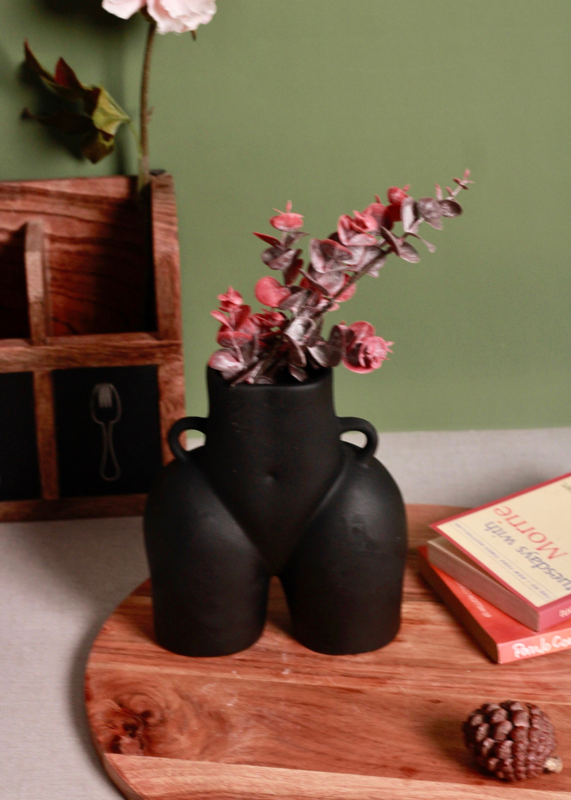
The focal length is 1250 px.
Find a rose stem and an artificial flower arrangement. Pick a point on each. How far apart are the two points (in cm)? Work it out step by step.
Rose stem: at (145, 108), depth ≈ 103.8 cm
Artificial flower arrangement: at (321, 290), depth ≈ 71.8 cm
Difference across the image ≈ 22.4 cm
Depth difference = 103.8 − 71.8 = 32.0 cm
Distance = √(difference across the image² + depth difference²) = √(22.4² + 32.0²) = 39.1 cm
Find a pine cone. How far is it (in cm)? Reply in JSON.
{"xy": [512, 740], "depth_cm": 68.8}
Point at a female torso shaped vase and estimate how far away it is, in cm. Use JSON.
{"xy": [274, 526], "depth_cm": 75.9}
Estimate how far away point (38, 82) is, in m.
1.07
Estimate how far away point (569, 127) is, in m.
1.11
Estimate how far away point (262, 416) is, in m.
0.74
